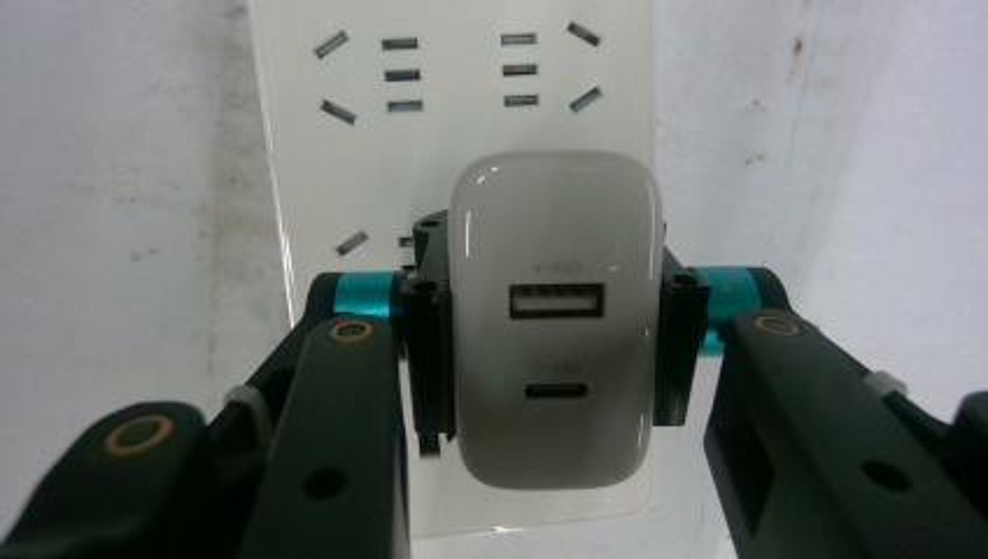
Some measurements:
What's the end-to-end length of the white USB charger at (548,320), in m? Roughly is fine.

Roughly 0.06m at its longest.

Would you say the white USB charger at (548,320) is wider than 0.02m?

yes

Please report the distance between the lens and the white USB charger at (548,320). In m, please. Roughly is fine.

About 0.09m.

